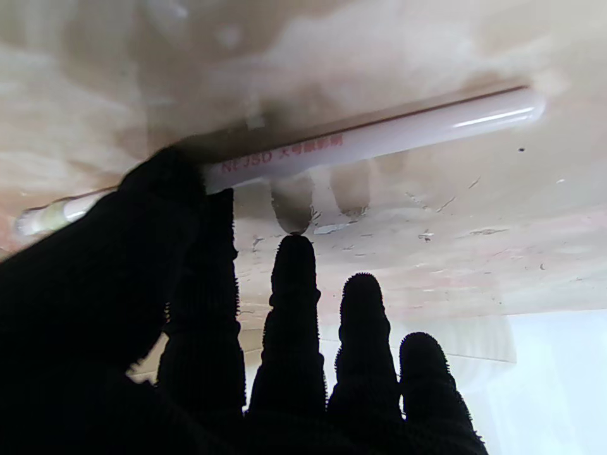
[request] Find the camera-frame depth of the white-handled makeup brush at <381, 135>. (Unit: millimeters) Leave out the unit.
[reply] 88
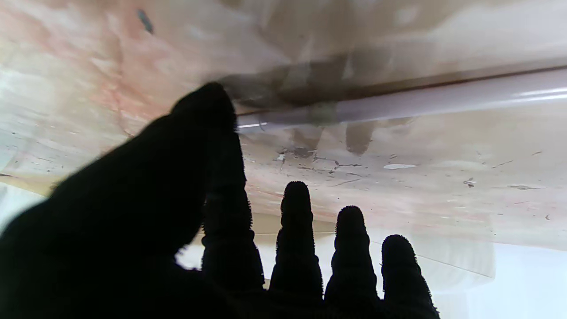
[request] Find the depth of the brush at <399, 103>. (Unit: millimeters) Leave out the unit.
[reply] 80
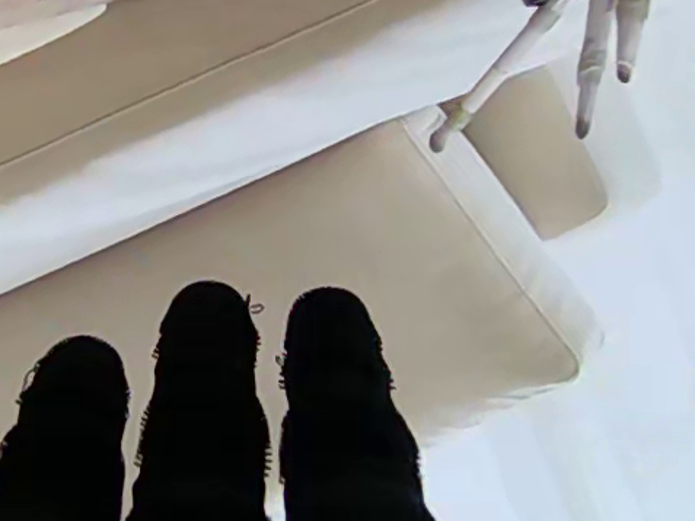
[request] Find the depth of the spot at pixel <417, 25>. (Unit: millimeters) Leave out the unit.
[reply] 589
